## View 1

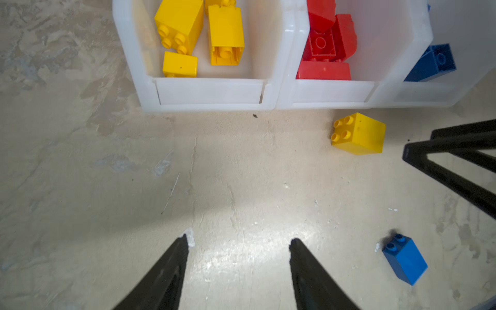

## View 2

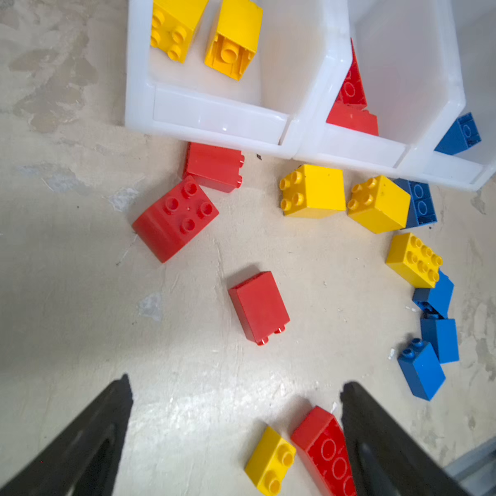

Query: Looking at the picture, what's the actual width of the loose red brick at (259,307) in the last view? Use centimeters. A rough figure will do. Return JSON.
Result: {"answer_cm": 3}
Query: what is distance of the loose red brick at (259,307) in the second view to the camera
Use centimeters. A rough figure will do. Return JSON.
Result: {"answer_cm": 20}
